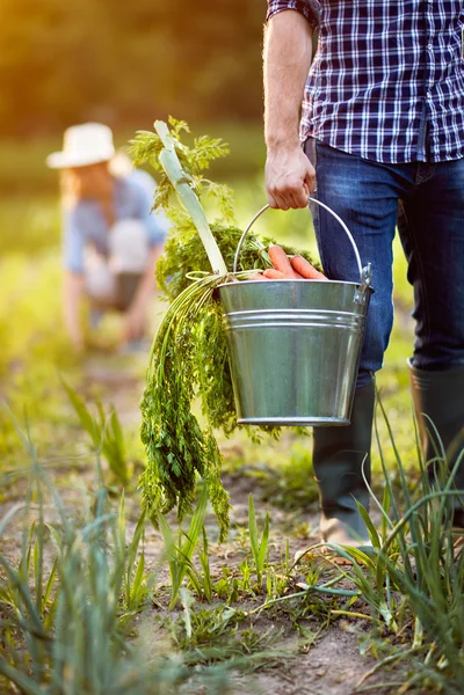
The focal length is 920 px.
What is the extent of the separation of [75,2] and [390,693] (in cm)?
2400

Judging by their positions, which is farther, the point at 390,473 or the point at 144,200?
the point at 144,200

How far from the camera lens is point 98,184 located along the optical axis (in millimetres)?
5781

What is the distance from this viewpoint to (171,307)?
2115 millimetres

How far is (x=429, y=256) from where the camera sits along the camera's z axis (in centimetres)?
238

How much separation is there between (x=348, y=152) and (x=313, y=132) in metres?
0.13

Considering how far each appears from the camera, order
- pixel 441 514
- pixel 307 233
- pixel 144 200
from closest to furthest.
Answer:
pixel 441 514, pixel 144 200, pixel 307 233

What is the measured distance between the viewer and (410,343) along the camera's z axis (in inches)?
222

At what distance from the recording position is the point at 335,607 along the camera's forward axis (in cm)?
199

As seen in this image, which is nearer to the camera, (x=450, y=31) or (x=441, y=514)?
(x=441, y=514)

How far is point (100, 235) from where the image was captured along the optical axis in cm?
614

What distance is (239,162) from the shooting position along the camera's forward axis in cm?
1872

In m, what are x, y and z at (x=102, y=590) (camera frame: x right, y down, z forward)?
(-0.20, 0.38, 1.44)

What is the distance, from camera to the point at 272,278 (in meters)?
2.02

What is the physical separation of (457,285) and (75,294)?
3.89 m

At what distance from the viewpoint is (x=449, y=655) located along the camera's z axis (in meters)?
1.50

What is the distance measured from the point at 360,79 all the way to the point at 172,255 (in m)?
0.65

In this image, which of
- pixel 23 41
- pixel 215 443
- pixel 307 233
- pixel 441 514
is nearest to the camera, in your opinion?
pixel 441 514

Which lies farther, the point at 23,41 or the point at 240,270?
the point at 23,41

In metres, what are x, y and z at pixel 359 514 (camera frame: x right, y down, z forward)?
(0.33, 0.43, 2.38)

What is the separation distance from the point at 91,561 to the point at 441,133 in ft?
4.25

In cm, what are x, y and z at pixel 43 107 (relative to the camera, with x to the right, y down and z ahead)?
(-495, -632, 2422)

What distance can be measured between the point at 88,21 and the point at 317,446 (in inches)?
906
